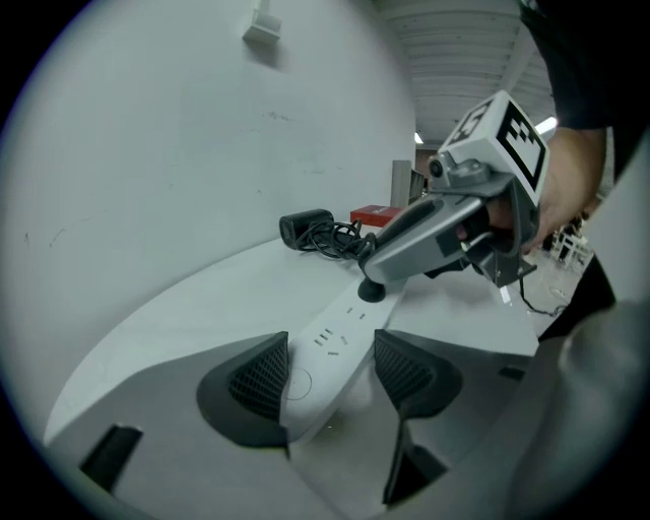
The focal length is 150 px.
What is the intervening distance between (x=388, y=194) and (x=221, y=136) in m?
1.042

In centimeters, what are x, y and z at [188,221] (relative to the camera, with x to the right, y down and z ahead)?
(-26.0, -7.1, 22.7)

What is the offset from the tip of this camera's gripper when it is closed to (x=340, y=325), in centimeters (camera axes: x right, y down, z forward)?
(0.3, -0.3, 0.0)

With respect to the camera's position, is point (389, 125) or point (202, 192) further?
point (389, 125)

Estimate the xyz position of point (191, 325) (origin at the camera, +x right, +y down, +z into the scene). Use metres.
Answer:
(-0.170, 0.084, 0.147)

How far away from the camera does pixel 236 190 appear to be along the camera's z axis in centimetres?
28.5

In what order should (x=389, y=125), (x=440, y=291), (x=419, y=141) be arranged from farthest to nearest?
(x=419, y=141) → (x=389, y=125) → (x=440, y=291)

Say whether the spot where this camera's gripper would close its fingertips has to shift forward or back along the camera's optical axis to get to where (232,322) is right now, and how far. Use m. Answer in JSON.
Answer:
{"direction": "forward", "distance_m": 0.048}

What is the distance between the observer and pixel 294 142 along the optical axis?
0.352 m

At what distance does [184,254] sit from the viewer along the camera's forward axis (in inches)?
9.22

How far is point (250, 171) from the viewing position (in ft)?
0.966

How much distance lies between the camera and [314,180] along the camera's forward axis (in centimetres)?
45.0

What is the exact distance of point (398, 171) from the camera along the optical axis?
0.943 metres

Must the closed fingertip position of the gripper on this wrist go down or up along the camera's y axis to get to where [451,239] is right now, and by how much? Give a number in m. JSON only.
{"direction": "up", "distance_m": 0.067}

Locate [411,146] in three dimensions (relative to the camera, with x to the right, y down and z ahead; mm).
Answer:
(925, -1223, 1307)

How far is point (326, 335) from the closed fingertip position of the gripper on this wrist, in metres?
0.010

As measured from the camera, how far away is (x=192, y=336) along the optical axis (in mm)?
134

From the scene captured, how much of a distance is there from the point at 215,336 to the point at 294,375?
118 millimetres

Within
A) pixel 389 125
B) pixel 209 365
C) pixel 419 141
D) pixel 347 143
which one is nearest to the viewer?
pixel 209 365

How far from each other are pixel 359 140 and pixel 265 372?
79.1 cm

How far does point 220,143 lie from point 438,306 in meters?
0.457

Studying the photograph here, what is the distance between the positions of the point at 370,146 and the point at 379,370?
87.9 cm

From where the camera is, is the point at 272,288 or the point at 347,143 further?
the point at 347,143

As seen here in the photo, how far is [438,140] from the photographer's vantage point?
11.626 feet

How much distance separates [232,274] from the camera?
24.4 centimetres

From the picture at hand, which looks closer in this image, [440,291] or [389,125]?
[440,291]

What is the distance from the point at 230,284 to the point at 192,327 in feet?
0.290
